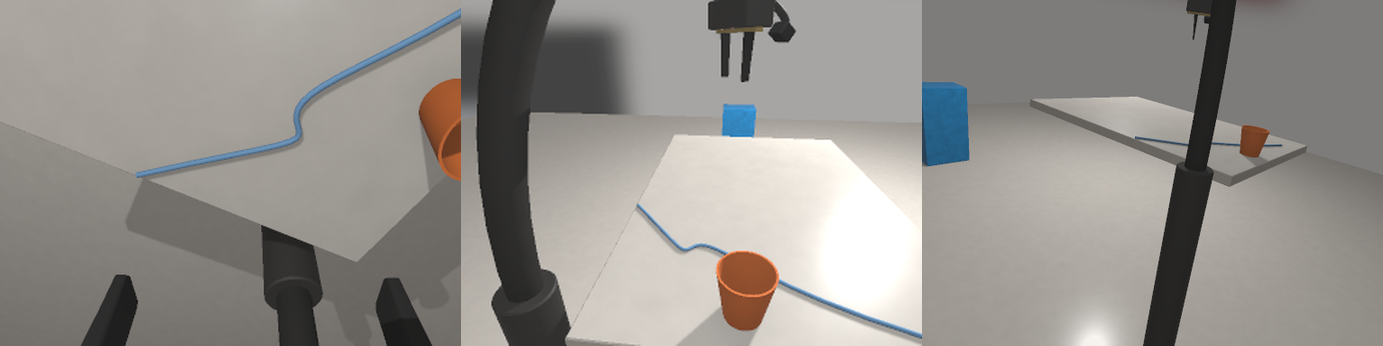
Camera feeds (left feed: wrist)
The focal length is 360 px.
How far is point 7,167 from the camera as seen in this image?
1.580m

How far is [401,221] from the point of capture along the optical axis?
1655 millimetres

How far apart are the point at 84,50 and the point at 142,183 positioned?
1.263m

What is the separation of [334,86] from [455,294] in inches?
81.84

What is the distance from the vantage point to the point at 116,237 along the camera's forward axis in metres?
1.788

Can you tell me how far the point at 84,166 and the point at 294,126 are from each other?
4.428 ft

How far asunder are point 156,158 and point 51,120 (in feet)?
0.396

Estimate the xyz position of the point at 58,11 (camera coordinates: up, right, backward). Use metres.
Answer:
(0.149, -0.159, -0.349)

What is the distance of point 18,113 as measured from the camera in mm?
409

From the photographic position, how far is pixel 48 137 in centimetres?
42.4

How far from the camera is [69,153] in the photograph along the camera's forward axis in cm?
152.5

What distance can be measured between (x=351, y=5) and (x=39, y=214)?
5.763 ft

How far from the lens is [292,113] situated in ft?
1.291

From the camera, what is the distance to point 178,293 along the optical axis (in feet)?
6.609

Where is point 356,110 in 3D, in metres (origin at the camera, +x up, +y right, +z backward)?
(0.067, 0.136, -0.388)

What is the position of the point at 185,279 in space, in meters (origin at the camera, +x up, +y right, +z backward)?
(-0.587, -0.245, -1.948)

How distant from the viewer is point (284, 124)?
402 millimetres
